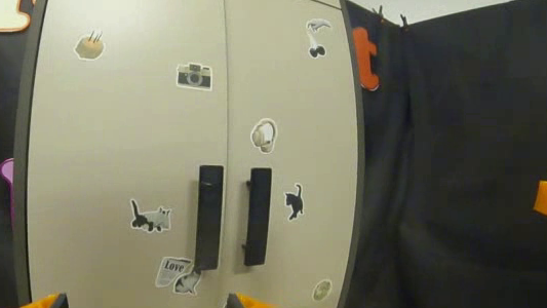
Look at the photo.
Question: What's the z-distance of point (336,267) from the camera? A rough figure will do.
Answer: Estimated at 52 centimetres.

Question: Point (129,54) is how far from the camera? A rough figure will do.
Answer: Around 35 centimetres.

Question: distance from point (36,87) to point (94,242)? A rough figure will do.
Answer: roughly 22 centimetres

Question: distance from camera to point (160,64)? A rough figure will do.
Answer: That's 37 centimetres.

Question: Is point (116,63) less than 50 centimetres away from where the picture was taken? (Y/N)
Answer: Y

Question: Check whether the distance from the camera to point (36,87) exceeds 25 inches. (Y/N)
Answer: N

